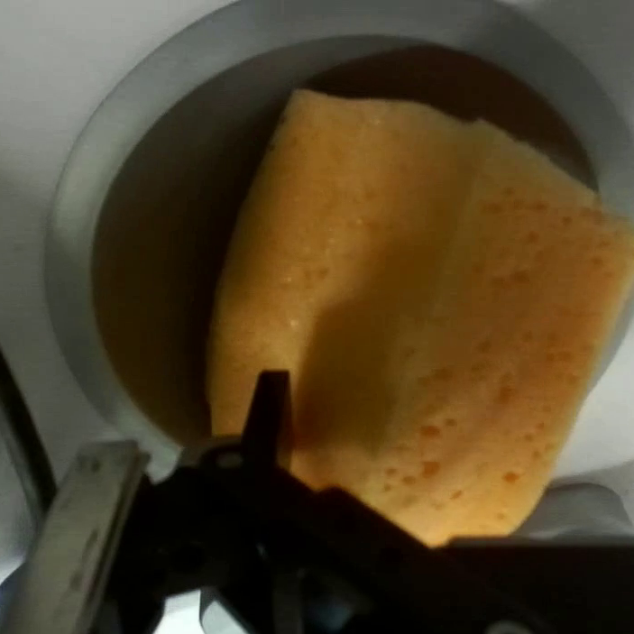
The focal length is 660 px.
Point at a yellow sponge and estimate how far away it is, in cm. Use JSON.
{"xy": [401, 315], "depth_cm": 14.3}
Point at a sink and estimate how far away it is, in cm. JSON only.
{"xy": [72, 244], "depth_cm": 17.1}
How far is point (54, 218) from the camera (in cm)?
16.7
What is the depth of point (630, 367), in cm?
20.6
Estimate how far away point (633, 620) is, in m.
0.08
